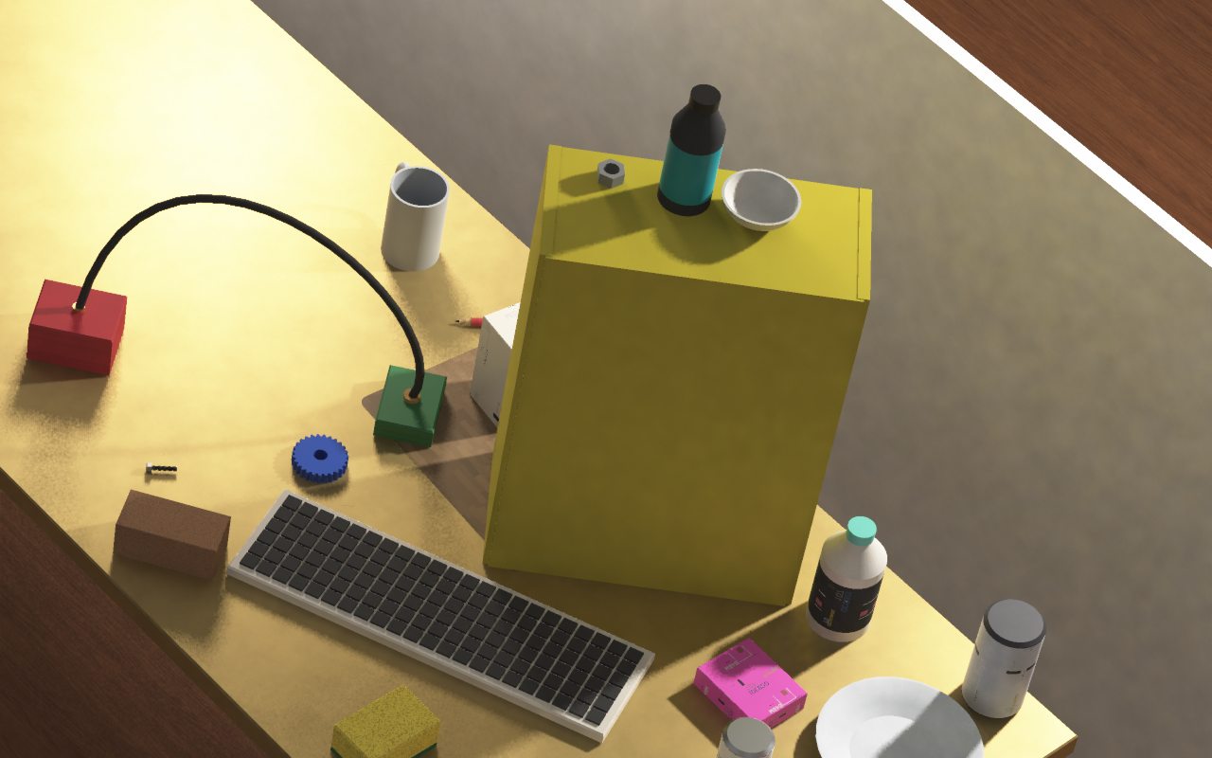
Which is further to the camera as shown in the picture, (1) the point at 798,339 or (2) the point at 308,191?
(2) the point at 308,191

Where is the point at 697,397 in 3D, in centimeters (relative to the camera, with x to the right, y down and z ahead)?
(9.2, 1.9, 461.2)

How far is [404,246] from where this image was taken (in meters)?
5.071

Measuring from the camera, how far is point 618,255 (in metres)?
4.500

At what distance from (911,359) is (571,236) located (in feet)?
2.898

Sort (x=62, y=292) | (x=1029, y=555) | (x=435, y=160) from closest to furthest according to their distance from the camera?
(x=62, y=292) → (x=1029, y=555) → (x=435, y=160)

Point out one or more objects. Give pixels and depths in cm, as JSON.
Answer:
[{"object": "can", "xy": [1004, 658], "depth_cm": 469.2}, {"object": "nut", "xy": [610, 169], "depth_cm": 457.6}]

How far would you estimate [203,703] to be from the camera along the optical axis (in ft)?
18.726

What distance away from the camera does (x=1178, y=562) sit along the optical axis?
5.084m

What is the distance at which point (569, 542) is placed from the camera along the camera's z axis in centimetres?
477.6

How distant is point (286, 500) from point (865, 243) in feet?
2.287

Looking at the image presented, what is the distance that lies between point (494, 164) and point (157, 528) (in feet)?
3.872

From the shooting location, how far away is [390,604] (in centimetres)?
473.2

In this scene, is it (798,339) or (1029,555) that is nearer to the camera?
(798,339)

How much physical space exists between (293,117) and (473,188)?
0.621 metres

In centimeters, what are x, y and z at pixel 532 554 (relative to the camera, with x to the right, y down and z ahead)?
(-7.7, 18.4, 479.3)

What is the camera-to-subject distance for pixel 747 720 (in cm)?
453.8

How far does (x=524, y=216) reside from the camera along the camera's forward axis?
5772mm
